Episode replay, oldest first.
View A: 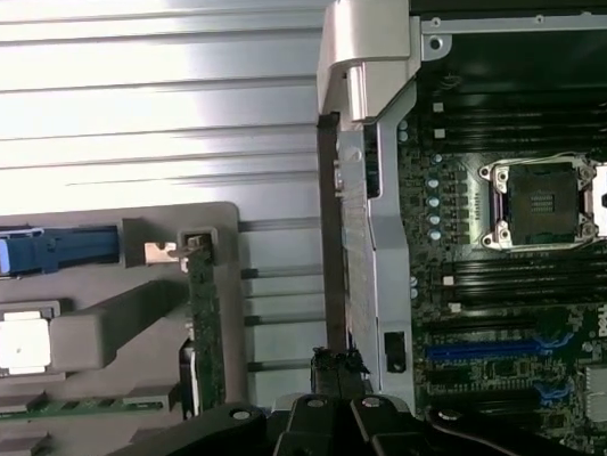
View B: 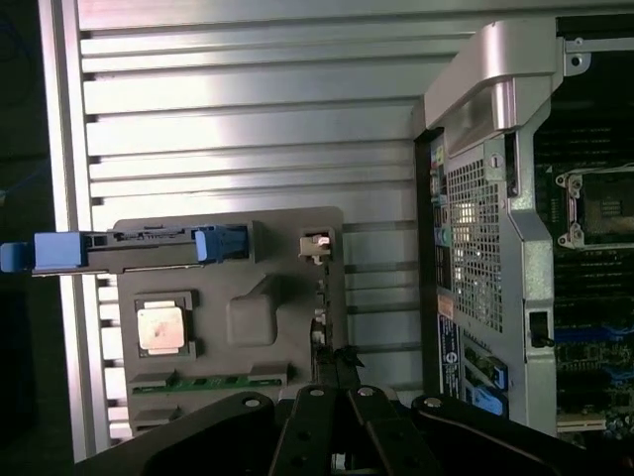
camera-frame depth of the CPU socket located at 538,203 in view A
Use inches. 14.1 inches
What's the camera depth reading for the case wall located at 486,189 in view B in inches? 9.9 inches
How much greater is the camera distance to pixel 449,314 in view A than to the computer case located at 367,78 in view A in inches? 5.8 inches
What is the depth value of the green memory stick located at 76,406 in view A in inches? 14.1 inches
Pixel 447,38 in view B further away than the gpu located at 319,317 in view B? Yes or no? yes
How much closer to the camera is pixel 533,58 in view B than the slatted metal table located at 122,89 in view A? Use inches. 6.6 inches
